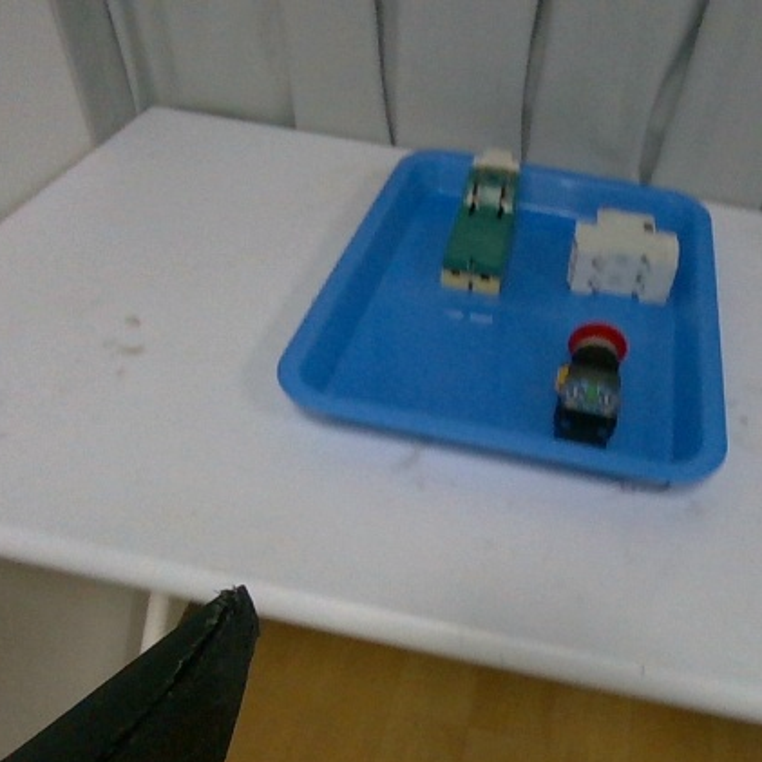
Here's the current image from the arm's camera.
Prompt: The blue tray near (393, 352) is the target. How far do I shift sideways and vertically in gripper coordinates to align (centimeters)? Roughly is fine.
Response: 6 centimeters left / 12 centimeters down

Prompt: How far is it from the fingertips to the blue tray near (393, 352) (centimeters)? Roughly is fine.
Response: roughly 39 centimeters

